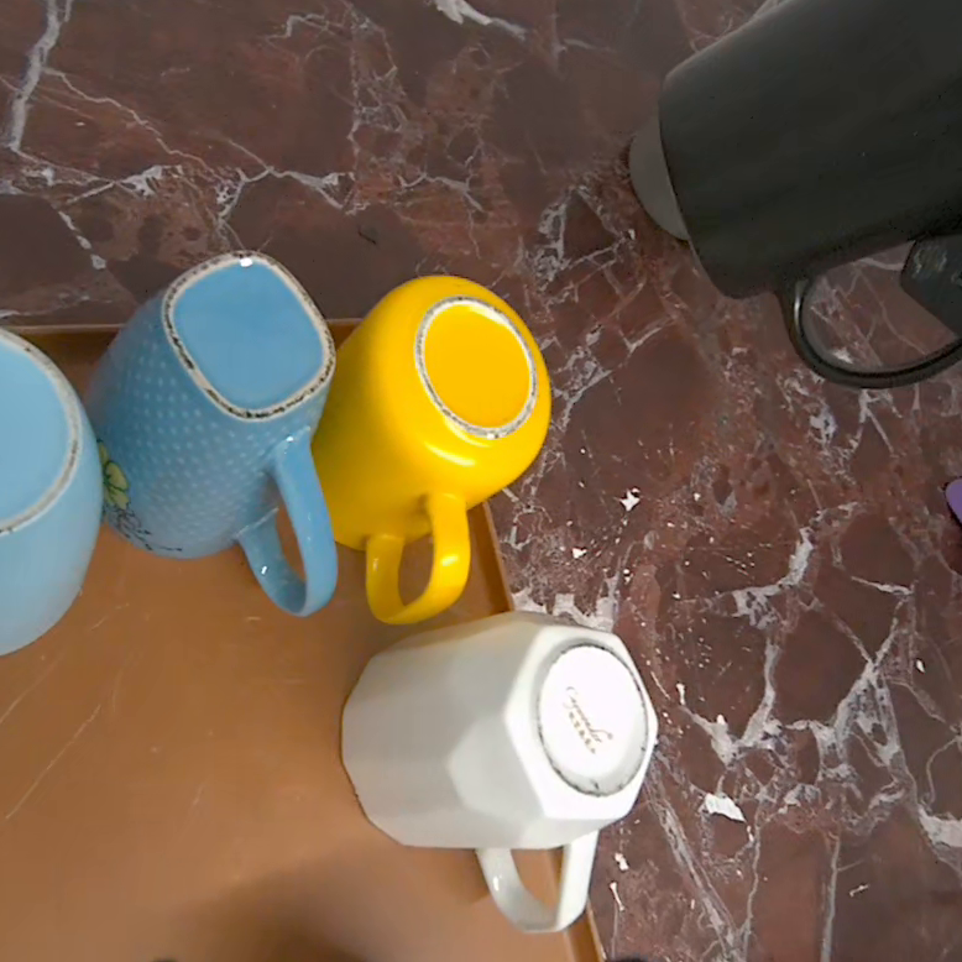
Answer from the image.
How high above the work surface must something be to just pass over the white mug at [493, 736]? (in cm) 11.6 cm
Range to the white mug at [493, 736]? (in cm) 26.3 cm
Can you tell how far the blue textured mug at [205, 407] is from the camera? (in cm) 24.7 cm
